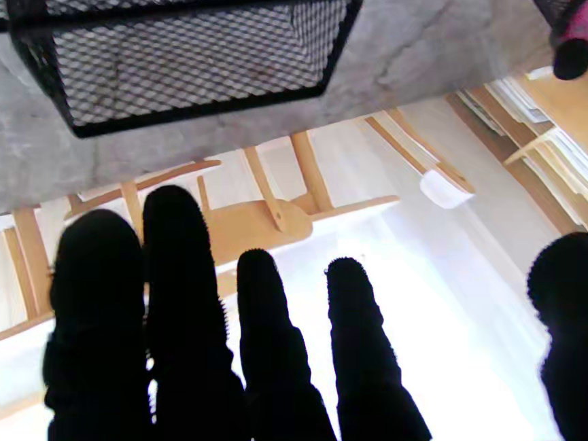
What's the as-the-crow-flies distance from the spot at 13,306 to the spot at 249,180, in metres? The distance is about 0.228 m.
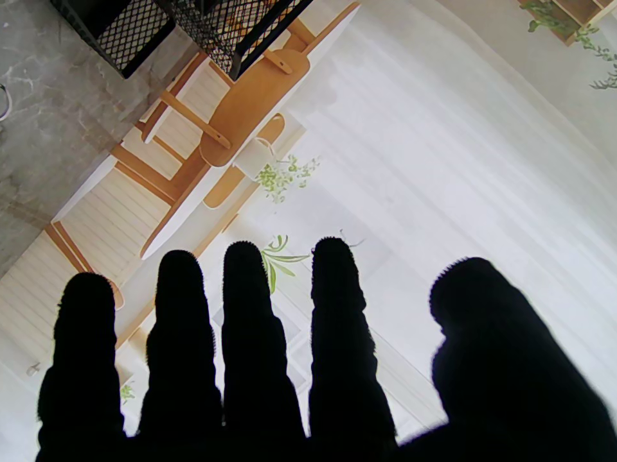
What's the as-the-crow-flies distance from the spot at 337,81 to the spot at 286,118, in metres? The distance is about 0.077 m.
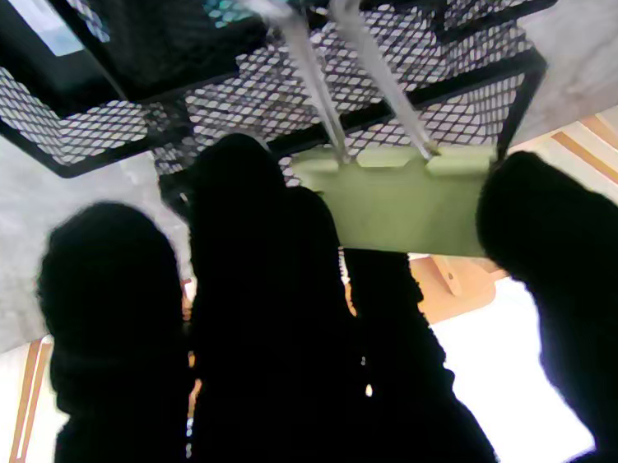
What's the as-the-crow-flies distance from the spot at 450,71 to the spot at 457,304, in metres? The distance is about 0.234 m.
